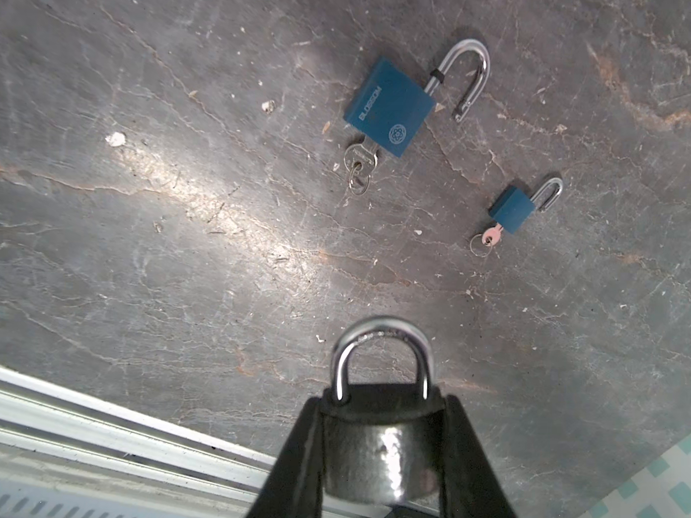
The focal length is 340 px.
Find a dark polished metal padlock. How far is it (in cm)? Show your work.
Position in the image: (382, 419)
Edge pixels: (320, 407), (442, 413)
Apparent size = √((442 - 320)² + (413 - 407)²) = 122 px
Actual size ≈ 3.1 cm
Depth = focal length × actual size / apparent size = 340 × 3.1 / 122 = 8.6 cm
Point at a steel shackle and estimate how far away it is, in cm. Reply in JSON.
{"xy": [392, 327], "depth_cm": 8.7}
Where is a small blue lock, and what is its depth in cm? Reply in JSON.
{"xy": [389, 109], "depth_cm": 17.5}
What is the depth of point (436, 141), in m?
0.204
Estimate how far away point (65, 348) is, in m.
0.202
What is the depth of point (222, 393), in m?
0.247
